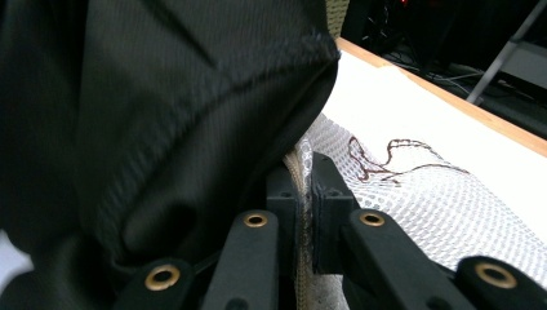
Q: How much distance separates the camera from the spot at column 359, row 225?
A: 6.9 cm.
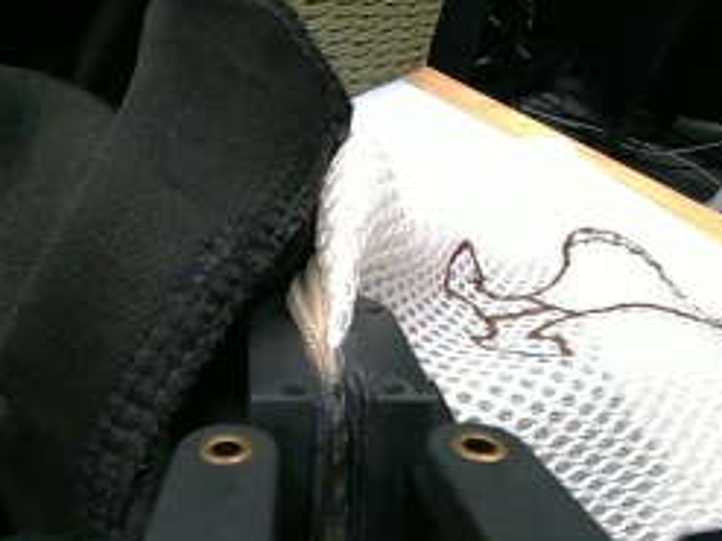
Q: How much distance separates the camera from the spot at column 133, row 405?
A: 9.4 cm.
